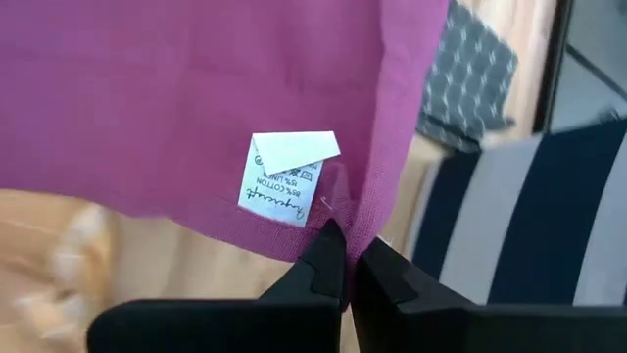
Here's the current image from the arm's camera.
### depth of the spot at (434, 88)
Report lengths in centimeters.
~41.9 cm

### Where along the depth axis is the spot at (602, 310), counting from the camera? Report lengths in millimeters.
~36 mm

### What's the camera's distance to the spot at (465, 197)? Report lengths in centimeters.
~33.0 cm

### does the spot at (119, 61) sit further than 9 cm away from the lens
Yes

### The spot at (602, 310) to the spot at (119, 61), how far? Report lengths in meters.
~0.286 m

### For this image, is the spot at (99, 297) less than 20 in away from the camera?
Yes

